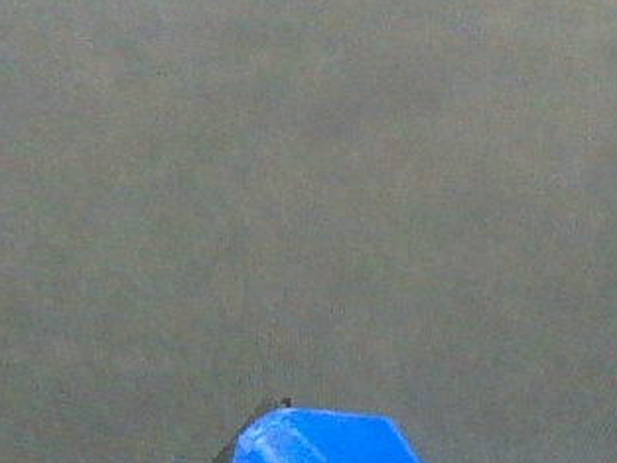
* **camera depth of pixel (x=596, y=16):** 17.6 inches
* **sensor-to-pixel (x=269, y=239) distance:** 13.1 inches
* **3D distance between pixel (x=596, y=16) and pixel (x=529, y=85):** 3.3 inches
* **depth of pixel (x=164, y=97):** 15.9 inches
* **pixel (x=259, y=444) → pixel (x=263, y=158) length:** 11.8 inches
